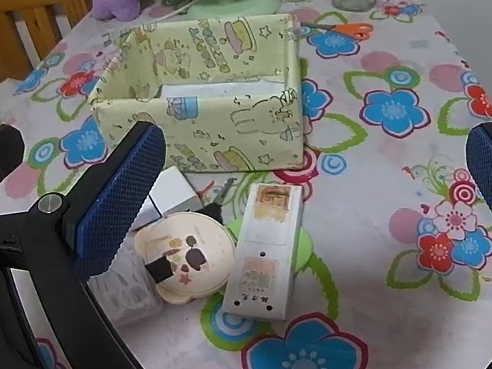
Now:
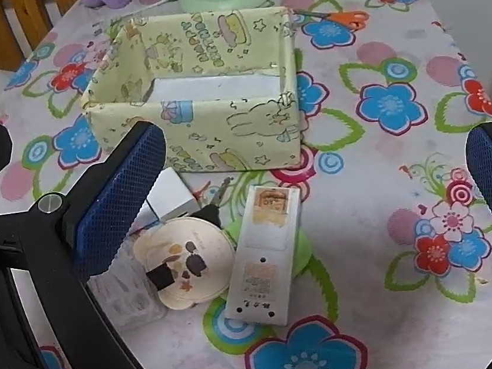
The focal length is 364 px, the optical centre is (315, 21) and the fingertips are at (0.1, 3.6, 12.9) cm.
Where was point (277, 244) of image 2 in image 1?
[277, 239]
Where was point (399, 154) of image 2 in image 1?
[402, 155]
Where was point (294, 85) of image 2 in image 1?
[298, 89]
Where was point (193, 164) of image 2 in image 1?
[197, 163]
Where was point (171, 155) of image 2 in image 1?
[175, 154]
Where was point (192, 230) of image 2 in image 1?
[193, 225]
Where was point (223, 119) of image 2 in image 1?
[227, 116]
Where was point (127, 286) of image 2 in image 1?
[126, 280]
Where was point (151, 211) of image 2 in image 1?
[153, 208]
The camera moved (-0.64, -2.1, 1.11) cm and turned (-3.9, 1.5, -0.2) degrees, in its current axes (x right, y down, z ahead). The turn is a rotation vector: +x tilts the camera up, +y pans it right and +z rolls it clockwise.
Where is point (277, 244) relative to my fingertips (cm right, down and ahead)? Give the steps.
Match in image 1: (277, 239)
Lens distortion: too large to triangulate
Depth ≈ 23.7 cm
Right of the camera ≈ -2.8 cm
Down from the camera ≈ 16.8 cm
From the fingertips = (right, down, depth) − fingertips = (-2.8, 16.8, 23.7) − (0.1, 3.6, 12.9) = (-2.9, 13.2, 10.8) cm
Would closing now pinch that exact spot? no
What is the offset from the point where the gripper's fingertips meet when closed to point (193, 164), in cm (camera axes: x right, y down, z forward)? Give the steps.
Match in image 1: (197, 163)
Lens distortion: large, but it has little effect on this depth
Corrected for the turn = (197, 163) rotated by (3.9, -1.5, 0.2) degrees = (189, 136)
Parallax in y = 136 − 164 = -28 px
Pixels from centre = 136 − 21 = 115 px
Depth = (focal length × move down − pixels from centre × move ahead) / parallax = (364 × (-2.1) − 115 × 1.11) / (-28) = (-764.4 − 127.65) / (-28) = -892.05 / (-28) = 31.9 cm
Right of the camera ≈ -11.8 cm
Down from the camera ≈ 13.8 cm
From the fingertips = (right, down, depth) − fingertips = (-11.8, 13.8, 31.9) − (0.1, 3.6, 12.9) = (-11.9, 10.2, 19.0) cm
Would closing now pinch that exact spot? no
